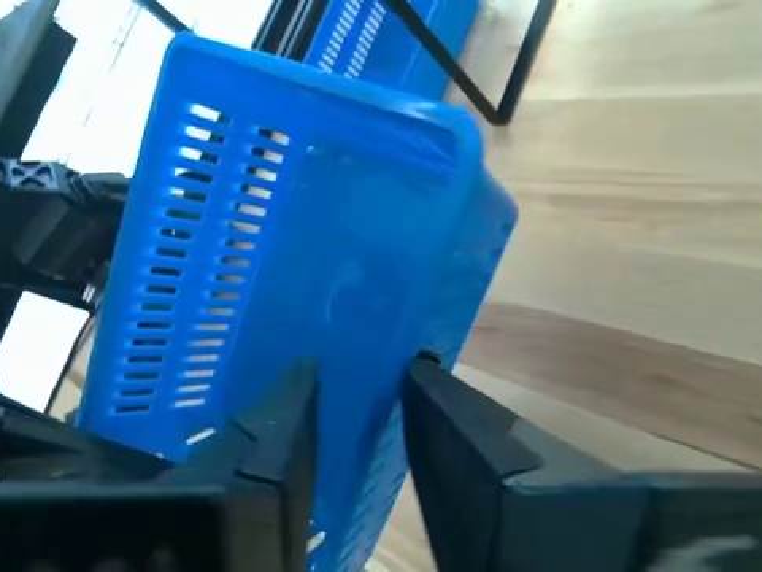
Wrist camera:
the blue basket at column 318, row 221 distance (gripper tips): 6.4cm
